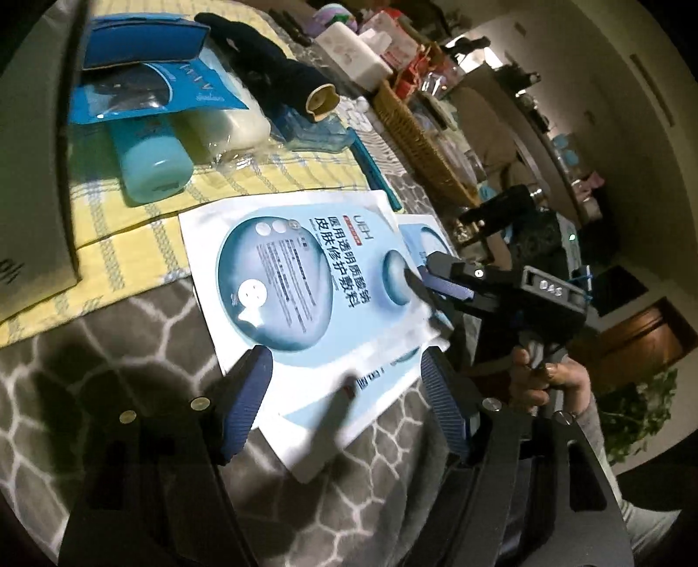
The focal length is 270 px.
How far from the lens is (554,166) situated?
55.67 inches

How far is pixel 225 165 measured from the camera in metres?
0.153

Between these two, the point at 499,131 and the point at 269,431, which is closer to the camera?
the point at 269,431

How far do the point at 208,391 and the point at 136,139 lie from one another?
0.403 ft

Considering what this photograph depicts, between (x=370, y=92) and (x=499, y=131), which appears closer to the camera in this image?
(x=370, y=92)

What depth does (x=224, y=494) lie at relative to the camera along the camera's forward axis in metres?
0.043

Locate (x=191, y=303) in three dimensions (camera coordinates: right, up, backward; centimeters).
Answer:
(-7.2, -1.0, -11.0)

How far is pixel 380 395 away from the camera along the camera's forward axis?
170mm

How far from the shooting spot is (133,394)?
0.243ft

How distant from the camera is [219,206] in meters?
0.139

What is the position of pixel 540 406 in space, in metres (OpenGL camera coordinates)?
(0.178, -0.114, -0.178)

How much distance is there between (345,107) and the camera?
381mm

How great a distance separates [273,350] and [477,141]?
1.798 m

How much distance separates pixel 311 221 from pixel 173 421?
140 mm

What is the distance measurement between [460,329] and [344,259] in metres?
0.230

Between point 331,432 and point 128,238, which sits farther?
point 331,432

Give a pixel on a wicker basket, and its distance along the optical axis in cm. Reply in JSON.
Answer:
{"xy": [419, 139], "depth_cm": 38.7}

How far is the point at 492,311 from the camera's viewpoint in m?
0.235
